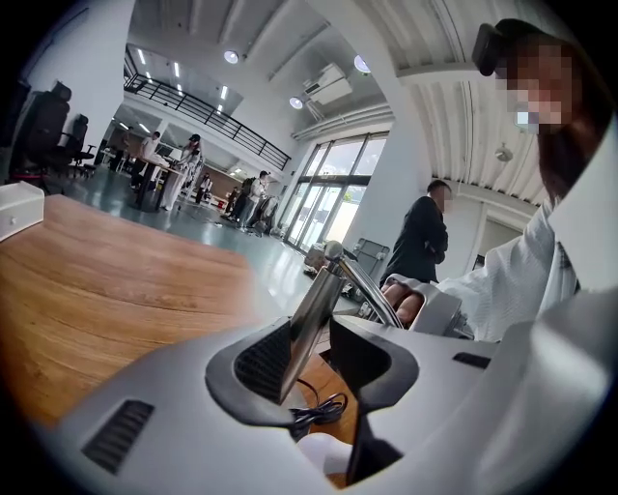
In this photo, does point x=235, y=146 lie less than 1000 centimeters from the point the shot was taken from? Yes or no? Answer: Yes
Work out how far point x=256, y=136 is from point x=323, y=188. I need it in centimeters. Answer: 387.4 centimeters
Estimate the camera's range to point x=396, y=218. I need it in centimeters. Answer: 263.5 centimeters
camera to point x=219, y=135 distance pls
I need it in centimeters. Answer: 420.8 centimeters
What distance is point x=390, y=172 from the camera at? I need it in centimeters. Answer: 288.5 centimeters
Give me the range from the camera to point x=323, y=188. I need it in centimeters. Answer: 492.5 centimeters
